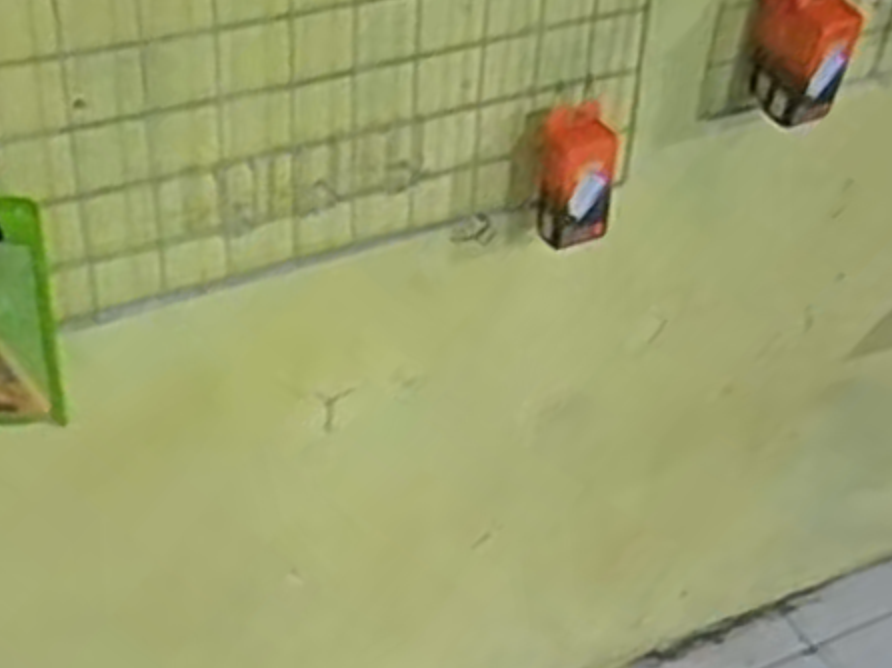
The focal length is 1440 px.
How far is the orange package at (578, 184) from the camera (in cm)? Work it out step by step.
Opposite edges: (578, 102), (578, 246)
True size: about 12.9 cm
Size in the image = 246 - 102 = 144 px
Depth = focal length * true size / size in the image = 1440 * 12.9 / 144 = 129.0 cm
